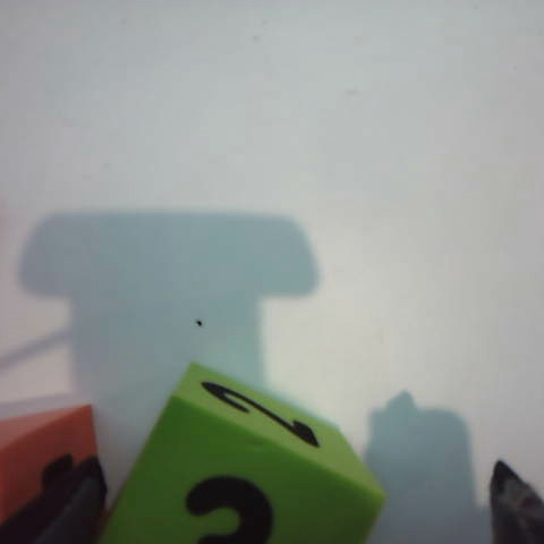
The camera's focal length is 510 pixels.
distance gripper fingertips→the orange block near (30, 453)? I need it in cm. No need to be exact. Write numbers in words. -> Six centimetres
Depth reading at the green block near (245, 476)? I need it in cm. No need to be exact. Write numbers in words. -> Ten centimetres
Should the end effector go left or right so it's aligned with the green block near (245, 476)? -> Left
